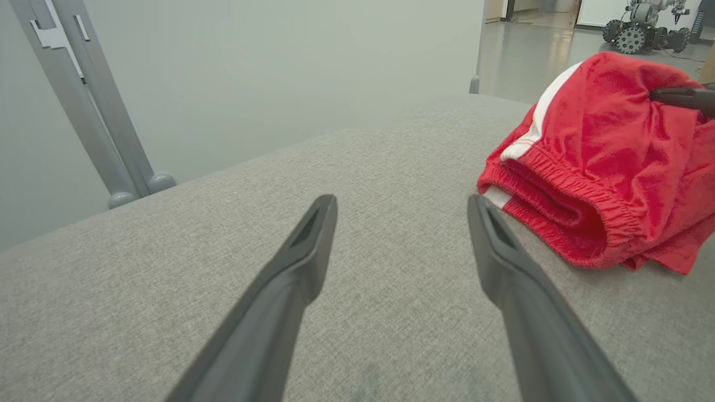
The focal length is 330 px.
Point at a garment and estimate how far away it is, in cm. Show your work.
Position in the image: (605, 164)
Edge pixels: (540, 98), (712, 233)
Span in the image = sqrt((712 - 540)^2 + (233 - 98)^2) = 219 px
Real span: about 14.6 cm
Distance from the camera = focal length * real span / span in the image = 330 * 14.6 / 219 = 22.0 cm
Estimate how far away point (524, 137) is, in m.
0.25
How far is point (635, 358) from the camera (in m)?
0.17
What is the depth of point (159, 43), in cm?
51.0
